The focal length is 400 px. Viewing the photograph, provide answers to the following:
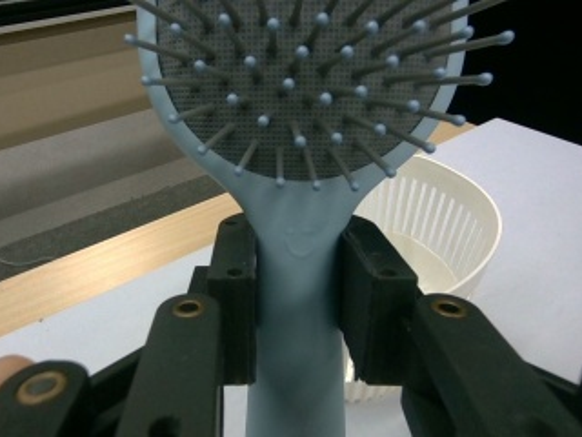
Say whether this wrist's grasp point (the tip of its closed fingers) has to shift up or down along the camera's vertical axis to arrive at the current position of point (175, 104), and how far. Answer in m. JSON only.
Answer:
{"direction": "up", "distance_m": 0.032}

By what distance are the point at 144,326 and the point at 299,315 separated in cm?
25.2

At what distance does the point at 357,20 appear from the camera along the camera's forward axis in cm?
7.7

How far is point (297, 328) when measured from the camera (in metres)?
0.093

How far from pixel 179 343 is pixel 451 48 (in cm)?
7.2

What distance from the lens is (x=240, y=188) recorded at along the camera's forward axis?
3.41 inches

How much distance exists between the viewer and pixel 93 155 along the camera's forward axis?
196.3cm

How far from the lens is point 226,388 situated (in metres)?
0.267

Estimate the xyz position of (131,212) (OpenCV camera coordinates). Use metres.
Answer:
(-0.658, -0.026, 1.582)

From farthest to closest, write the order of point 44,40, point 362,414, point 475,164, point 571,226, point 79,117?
point 79,117 > point 44,40 > point 475,164 > point 571,226 > point 362,414

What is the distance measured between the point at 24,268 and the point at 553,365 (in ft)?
5.065

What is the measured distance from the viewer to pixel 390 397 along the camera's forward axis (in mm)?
263

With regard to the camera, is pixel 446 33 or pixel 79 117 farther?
pixel 79 117

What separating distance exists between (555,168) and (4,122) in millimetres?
1552

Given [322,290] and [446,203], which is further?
[446,203]

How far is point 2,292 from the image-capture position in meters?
0.364

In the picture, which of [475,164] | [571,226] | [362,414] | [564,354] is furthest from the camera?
[475,164]

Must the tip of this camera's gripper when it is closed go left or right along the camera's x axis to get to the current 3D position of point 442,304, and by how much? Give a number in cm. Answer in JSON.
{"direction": "right", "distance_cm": 2.7}

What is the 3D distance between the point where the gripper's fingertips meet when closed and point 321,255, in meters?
0.023

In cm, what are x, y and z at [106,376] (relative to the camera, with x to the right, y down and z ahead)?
(-3.1, 2.6, 6.3)

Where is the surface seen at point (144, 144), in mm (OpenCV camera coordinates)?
(-780, -391, 2042)

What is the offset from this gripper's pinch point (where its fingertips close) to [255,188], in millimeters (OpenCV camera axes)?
(-9, -14, -28)

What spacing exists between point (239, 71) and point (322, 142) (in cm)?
2.2

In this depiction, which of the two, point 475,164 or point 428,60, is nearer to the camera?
point 428,60

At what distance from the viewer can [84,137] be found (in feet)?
7.010

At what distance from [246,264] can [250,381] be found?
2.4 cm

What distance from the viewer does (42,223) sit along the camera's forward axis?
1.539 metres
